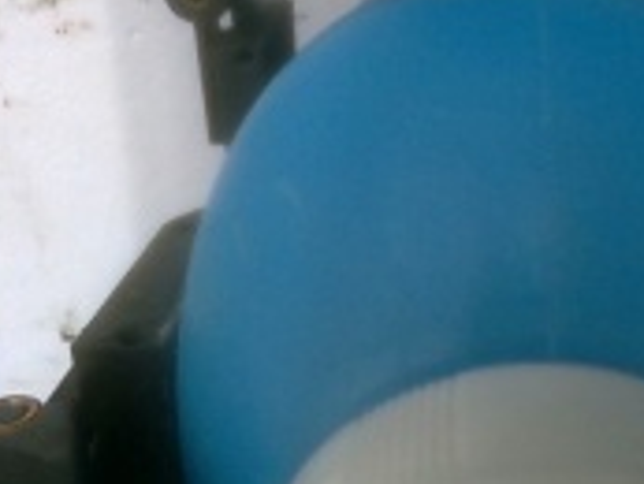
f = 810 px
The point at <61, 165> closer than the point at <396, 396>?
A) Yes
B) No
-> B) No
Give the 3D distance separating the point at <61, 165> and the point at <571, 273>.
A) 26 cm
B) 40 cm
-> A) 26 cm
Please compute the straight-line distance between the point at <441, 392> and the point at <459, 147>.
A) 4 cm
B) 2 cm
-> B) 2 cm
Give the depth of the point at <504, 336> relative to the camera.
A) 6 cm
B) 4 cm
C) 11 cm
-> A) 6 cm
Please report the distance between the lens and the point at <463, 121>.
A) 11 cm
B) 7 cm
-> B) 7 cm
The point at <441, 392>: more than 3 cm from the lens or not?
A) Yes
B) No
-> A) Yes
